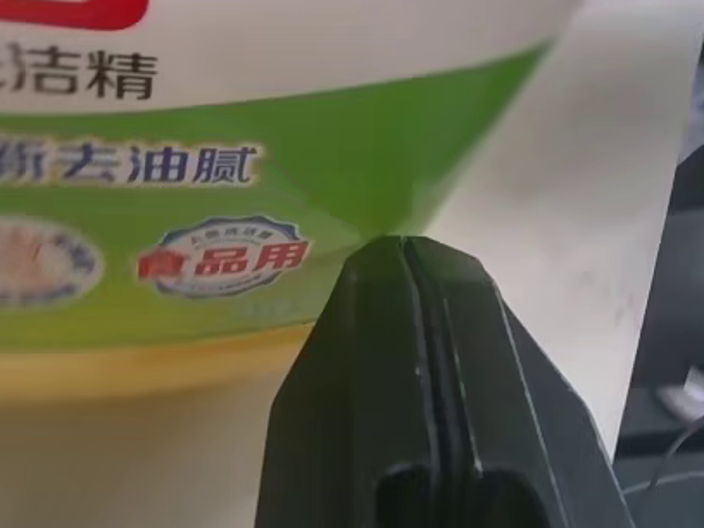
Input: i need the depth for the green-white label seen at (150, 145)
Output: In camera coordinates, the green-white label seen at (150, 145) has a depth of 6.8 cm.
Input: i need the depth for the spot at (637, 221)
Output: In camera coordinates, the spot at (637, 221) has a depth of 19.9 cm.
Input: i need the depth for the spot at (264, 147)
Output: In camera coordinates, the spot at (264, 147) has a depth of 7.3 cm.
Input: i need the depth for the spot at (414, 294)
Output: In camera coordinates, the spot at (414, 294) has a depth of 7.4 cm.
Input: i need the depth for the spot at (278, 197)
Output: In camera coordinates, the spot at (278, 197) has a depth of 8.0 cm.
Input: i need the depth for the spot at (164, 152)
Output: In camera coordinates, the spot at (164, 152) has a depth of 7.0 cm.
